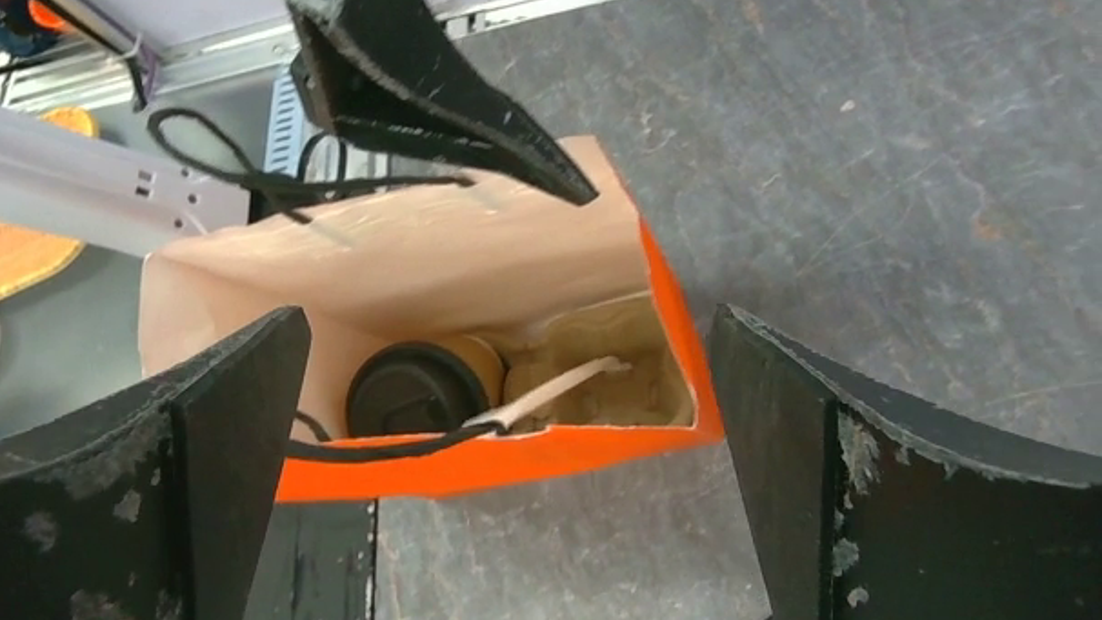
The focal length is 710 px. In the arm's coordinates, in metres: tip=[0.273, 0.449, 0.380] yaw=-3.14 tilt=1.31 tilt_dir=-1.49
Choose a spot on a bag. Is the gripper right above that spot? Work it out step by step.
Bag: pixel (522, 277)
Spot straight below the gripper: (663, 476)
Gap right in the picture ~ -0.060 m
Gap up in the picture ~ 0.100 m
Picture right, in the arm's axes = (cos(yaw), sin(yaw)) = (cos(-3.14), sin(-3.14)) = (-1.000, -0.002)
Picture up, in the arm's axes = (-sin(yaw), cos(yaw)) = (0.002, -1.000)
Move = gap right * picture right + gap up * picture up = -0.060 * (-1.000, -0.002) + 0.100 * (0.002, -1.000) = (0.060, -0.100) m
New position = tip + move = (0.273, 0.449) + (0.060, -0.100) = (0.333, 0.349) m
Length of the move = sqrt(0.060**2 + (-0.100)**2) = 0.117 m
Lined up (within 0.02 m)? 0.117 >= 0.02, so no
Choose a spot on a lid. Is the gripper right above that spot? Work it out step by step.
Lid: pixel (413, 388)
Spot straight below the gripper: (663, 476)
Gap right in the picture ~ -0.123 m
Gap up in the picture ~ 0.039 m
Picture right, in the arm's axes = (cos(yaw), sin(yaw)) = (cos(-3.14), sin(-3.14)) = (-1.000, -0.002)
Picture up, in the arm's axes = (-sin(yaw), cos(yaw)) = (0.002, -1.000)
Move = gap right * picture right + gap up * picture up = -0.123 * (-1.000, -0.002) + 0.039 * (0.002, -1.000) = (0.123, -0.039) m
New position = tip + move = (0.273, 0.449) + (0.123, -0.039) = (0.396, 0.410) m
Length of the move = sqrt(0.123**2 + (-0.039)**2) = 0.129 m
Lined up (within 0.02 m)? 0.129 >= 0.02, so no
